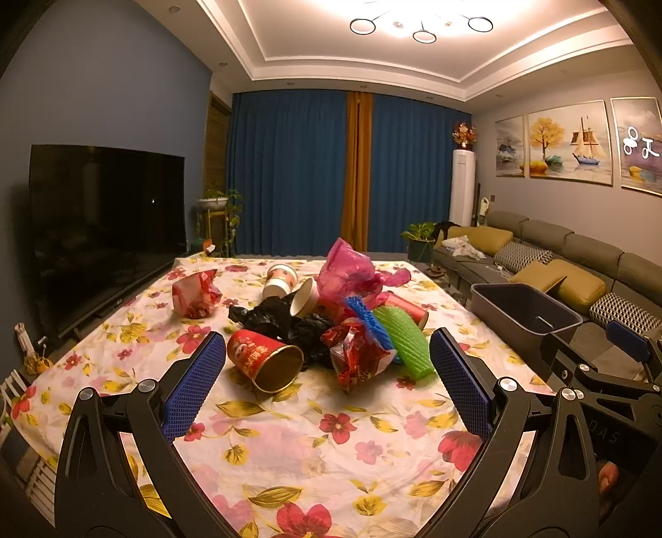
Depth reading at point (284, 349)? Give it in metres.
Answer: 0.31 m
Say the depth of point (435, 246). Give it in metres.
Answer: 2.76 m
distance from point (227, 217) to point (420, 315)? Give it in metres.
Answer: 2.34 m
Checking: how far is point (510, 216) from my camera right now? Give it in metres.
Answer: 2.35 m
